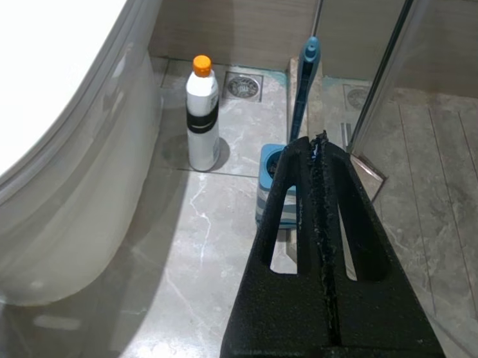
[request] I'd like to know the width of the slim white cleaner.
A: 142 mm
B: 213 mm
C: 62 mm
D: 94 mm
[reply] C
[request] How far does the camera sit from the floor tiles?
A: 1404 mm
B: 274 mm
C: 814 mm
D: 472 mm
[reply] C
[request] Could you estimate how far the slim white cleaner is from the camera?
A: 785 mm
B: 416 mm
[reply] A
